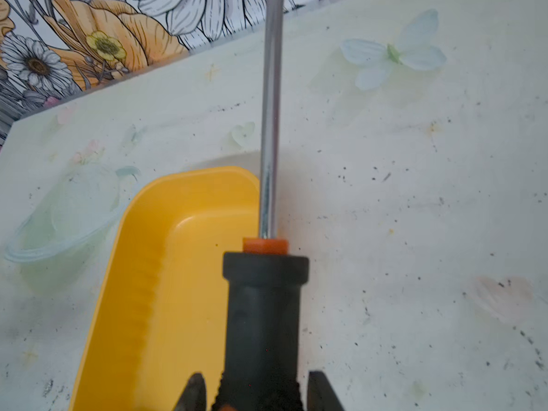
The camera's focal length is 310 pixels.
Prompt: Which has more distance from the camera: the spot at pixel [358, 291] or the spot at pixel [177, 136]?
Response: the spot at pixel [177, 136]

Prompt: Report the depth difference of the spot at pixel [82, 199] with respect to the spot at pixel [85, 276]. Answer in metres.
Response: roughly 0.060 m

Prompt: Between the spot at pixel [177, 136] and the spot at pixel [352, 109], what's the distance, in metres?
Response: roughly 0.231 m

